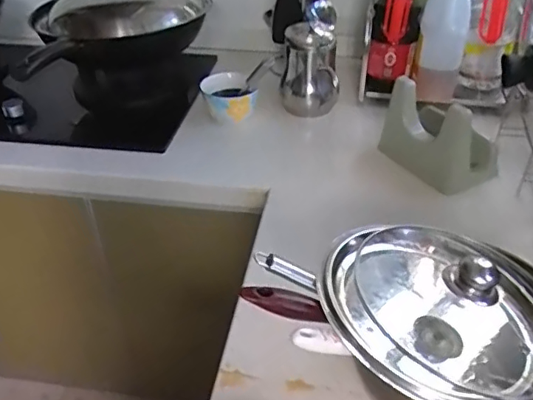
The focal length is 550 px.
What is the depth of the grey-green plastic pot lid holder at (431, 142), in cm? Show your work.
Edge pixels: (385, 114), (498, 173)
Actual size ≈ 20.7 cm
Apparent size = √((498 - 385)² + (173 - 114)²) = 127 px
Depth = focal length · actual size / apparent size = 550 · 20.7 / 127 = 89.6 cm
